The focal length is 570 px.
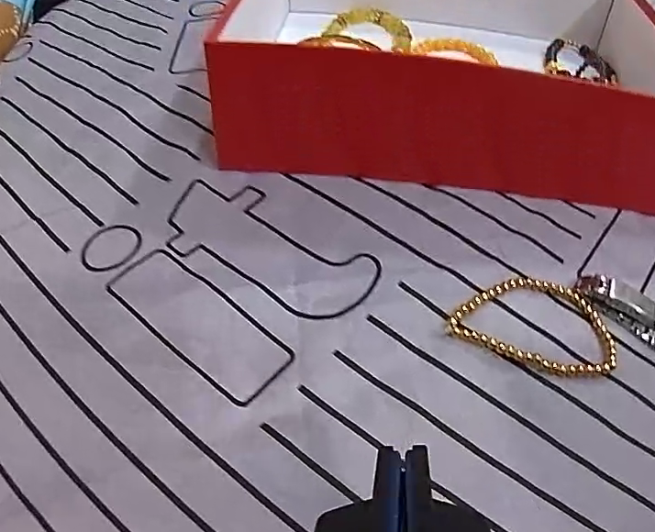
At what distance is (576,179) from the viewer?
23.5 cm

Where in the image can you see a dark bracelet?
(575, 58)

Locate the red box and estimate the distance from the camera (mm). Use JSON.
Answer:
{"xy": [456, 142], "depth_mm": 229}

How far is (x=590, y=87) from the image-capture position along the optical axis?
0.646 feet

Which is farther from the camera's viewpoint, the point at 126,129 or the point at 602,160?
the point at 126,129

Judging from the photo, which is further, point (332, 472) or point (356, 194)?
point (356, 194)

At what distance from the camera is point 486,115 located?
0.216m

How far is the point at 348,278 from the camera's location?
0.214 metres

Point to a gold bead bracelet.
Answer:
[536, 328]

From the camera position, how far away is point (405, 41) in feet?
1.085

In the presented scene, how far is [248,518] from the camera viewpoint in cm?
15.6

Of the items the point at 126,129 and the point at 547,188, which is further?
the point at 126,129

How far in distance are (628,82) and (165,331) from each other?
30.2 cm

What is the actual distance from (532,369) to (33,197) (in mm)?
231

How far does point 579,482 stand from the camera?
162 millimetres

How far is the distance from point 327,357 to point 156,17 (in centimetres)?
29.7

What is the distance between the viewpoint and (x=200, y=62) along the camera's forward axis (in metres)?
0.320

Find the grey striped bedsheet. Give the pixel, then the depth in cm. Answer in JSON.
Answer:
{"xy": [53, 415], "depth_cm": 17.4}

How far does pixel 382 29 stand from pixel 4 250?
10.37 inches

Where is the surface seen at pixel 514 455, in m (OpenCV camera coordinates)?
(0.060, 0.062, 0.169)

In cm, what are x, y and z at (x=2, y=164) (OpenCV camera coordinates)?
(-17.2, -5.6, 25.8)
